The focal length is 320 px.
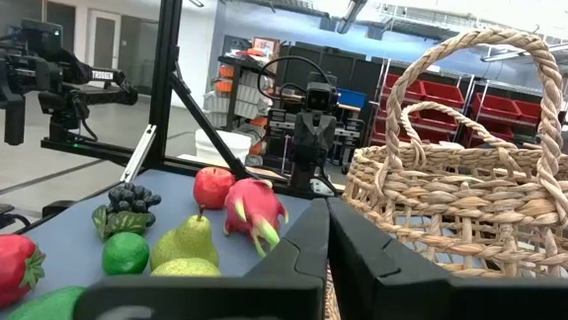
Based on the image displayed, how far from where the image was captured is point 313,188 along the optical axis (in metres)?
0.780

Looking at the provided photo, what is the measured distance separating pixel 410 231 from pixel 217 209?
0.428m

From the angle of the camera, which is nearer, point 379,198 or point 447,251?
point 447,251

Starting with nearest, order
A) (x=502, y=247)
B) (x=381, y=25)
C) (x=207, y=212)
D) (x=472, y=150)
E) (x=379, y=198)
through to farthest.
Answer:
(x=502, y=247) → (x=379, y=198) → (x=472, y=150) → (x=207, y=212) → (x=381, y=25)

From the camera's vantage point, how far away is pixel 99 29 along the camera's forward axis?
4.970 m

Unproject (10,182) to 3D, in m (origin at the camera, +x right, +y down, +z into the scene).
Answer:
(-2.055, 0.167, 2.441)

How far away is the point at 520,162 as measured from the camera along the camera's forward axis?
38.6 centimetres

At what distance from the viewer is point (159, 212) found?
0.555 meters

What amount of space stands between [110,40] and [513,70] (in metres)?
6.176

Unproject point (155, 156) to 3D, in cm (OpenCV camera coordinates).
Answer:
(-30.5, -0.8, 76.8)

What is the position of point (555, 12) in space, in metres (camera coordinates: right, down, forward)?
(3.511, -1.908, 3.960)

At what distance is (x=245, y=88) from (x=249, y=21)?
121.00 inches

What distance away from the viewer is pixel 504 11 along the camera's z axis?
411.8 centimetres

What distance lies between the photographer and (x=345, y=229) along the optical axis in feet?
0.260

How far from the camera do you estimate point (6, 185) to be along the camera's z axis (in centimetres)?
239.3

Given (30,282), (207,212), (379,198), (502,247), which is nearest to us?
(502,247)

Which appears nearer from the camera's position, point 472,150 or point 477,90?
point 472,150

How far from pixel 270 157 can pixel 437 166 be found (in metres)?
3.264

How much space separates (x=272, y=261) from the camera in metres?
0.064

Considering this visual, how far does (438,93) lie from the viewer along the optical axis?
3.846 metres

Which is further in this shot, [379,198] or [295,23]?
[295,23]

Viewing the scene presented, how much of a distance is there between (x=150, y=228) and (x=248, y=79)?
2396 millimetres

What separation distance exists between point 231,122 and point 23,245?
249.2cm
